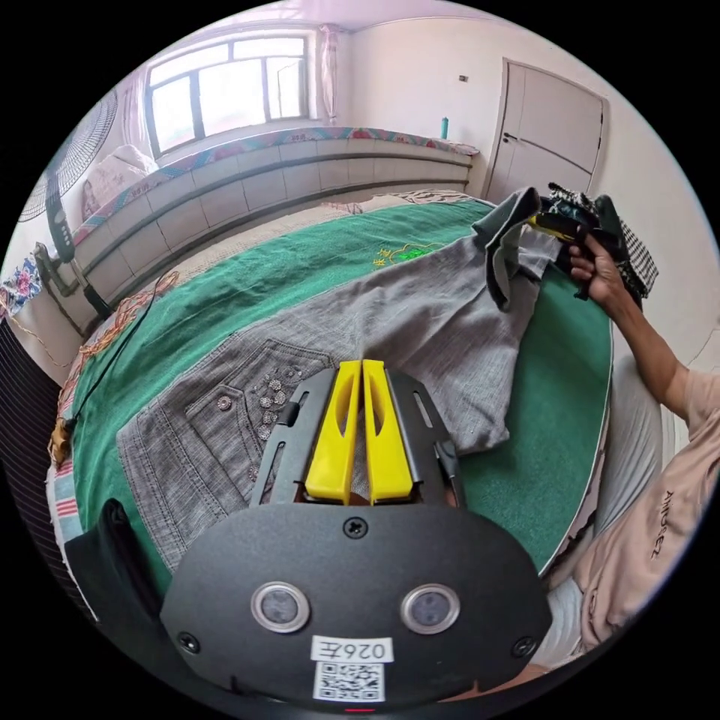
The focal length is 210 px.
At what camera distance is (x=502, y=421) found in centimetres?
22.2

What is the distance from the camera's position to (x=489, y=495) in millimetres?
200

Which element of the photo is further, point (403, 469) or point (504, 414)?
point (504, 414)

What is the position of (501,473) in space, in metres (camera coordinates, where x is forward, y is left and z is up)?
(0.215, -0.177, -0.136)

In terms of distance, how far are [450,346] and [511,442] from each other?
168 millimetres

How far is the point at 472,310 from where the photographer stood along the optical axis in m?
0.35

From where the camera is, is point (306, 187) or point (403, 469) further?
point (306, 187)

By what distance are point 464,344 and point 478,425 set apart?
5.23 inches

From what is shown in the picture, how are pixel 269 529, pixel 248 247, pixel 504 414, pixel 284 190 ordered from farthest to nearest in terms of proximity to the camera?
pixel 284 190 → pixel 248 247 → pixel 504 414 → pixel 269 529

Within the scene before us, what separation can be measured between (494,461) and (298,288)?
46.6 centimetres

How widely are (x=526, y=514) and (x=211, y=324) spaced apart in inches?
24.58

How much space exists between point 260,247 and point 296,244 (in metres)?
0.11

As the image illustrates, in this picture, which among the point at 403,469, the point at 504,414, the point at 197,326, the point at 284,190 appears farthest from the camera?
the point at 284,190

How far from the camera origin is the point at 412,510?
5.1cm

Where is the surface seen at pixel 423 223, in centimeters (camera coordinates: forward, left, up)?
(60.8, -20.6, 49.4)

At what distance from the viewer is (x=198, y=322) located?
0.36m

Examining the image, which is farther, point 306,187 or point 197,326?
point 306,187

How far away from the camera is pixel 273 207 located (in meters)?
1.06

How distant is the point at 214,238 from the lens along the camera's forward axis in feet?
3.05

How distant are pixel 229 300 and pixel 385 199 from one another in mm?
839

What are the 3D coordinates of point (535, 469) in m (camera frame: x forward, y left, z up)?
(0.214, -0.243, -0.144)

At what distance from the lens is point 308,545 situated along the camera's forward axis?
4.2 centimetres

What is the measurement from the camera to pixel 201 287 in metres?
0.40
